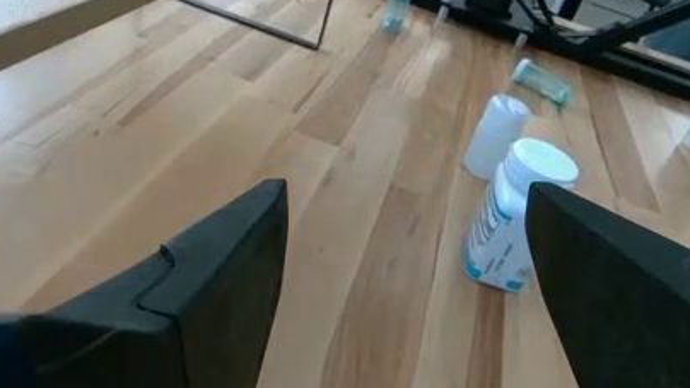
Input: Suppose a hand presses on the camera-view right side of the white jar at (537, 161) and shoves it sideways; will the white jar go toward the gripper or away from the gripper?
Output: Toward the gripper
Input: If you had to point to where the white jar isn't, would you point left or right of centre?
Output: Left
